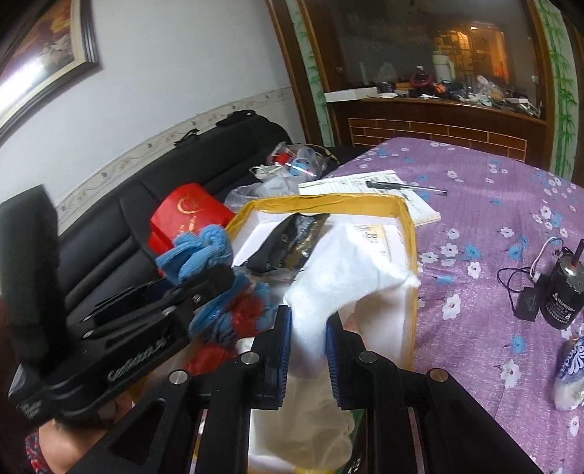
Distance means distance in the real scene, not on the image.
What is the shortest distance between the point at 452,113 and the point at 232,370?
1.17 m

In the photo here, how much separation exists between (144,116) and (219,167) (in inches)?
21.97

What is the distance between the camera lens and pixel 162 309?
101 mm

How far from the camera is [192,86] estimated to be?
1102mm

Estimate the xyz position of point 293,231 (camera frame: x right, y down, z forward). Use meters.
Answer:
(0.002, -0.006, 0.284)

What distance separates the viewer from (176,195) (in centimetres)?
70.7

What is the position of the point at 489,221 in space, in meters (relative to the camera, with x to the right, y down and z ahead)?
(0.282, -0.027, 0.251)

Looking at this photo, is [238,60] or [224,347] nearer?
[224,347]

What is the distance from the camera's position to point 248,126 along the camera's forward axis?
122.2 centimetres

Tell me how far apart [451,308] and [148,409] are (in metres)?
0.23

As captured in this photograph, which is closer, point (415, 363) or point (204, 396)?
point (204, 396)

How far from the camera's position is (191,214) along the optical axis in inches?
27.50

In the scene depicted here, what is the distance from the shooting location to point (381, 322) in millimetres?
185

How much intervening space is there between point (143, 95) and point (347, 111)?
115.8cm

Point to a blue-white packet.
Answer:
[576, 363]

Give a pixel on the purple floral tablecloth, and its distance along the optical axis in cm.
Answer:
(488, 226), 24.6 cm

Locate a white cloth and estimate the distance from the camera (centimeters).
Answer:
(343, 268), 11.3 centimeters

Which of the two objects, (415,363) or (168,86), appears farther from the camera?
(168,86)

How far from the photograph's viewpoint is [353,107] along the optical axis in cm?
114.9

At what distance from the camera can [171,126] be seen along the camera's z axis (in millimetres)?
1103

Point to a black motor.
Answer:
(565, 291)
